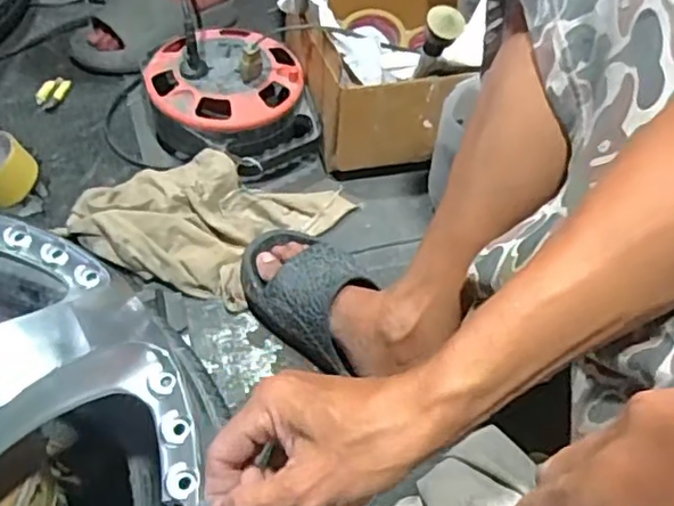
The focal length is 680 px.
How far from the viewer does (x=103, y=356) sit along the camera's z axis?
40.1 cm

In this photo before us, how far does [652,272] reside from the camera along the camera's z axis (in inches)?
13.18

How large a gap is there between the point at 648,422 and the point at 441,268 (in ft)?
1.427

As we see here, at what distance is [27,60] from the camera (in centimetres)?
102.2

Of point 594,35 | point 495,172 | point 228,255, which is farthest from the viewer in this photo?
point 228,255

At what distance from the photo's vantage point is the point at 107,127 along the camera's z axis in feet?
3.051

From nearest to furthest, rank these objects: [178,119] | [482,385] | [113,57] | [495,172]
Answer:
1. [482,385]
2. [495,172]
3. [178,119]
4. [113,57]

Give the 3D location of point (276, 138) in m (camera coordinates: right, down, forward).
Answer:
(-0.080, -0.149, 0.886)

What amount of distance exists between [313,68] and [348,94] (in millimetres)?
131

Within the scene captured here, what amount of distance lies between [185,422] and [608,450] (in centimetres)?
30.6

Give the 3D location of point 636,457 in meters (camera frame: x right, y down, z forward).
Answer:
(0.059, 0.041, 0.138)

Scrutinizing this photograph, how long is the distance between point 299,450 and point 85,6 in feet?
3.309

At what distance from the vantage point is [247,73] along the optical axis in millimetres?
862

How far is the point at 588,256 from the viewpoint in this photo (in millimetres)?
335

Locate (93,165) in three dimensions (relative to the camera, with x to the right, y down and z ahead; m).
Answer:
(-0.319, -0.114, 0.872)

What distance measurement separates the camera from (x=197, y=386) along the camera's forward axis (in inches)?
20.29

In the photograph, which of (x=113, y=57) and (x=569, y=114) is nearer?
(x=569, y=114)

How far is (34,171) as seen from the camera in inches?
33.05

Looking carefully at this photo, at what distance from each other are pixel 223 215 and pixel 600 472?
68.3 centimetres

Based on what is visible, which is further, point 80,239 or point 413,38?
point 413,38

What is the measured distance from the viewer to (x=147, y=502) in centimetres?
46.7

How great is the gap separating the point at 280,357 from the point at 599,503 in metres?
0.594

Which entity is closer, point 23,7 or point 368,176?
point 368,176
